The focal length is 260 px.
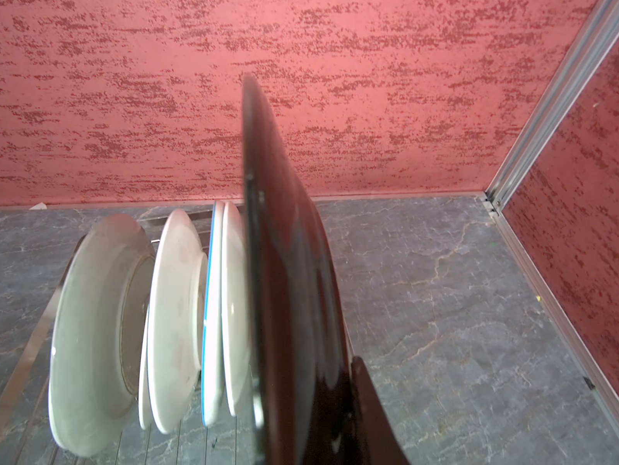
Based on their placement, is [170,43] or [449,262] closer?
[170,43]

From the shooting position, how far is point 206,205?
21.23 inches

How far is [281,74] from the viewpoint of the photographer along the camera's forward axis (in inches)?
15.18

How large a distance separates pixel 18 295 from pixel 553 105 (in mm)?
901

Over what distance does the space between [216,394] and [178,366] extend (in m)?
0.040

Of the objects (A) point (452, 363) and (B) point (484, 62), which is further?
(B) point (484, 62)

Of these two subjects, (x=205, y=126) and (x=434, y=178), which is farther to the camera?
(x=434, y=178)

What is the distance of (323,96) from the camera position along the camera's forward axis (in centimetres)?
40.8

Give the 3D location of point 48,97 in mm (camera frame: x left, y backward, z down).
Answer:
(392, -418, -192)

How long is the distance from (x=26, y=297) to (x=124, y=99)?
0.325 meters

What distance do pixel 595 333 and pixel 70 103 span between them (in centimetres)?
86.9

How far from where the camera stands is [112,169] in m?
0.520

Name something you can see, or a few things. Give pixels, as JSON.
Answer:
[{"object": "larger dark-striped plate", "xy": [289, 282]}]

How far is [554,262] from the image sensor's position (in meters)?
0.433

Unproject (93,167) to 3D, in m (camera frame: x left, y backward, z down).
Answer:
(0.403, -0.517, -0.115)

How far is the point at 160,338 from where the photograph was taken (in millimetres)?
197

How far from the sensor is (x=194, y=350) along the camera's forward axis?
0.239 meters

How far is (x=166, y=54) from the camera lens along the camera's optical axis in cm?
36.8
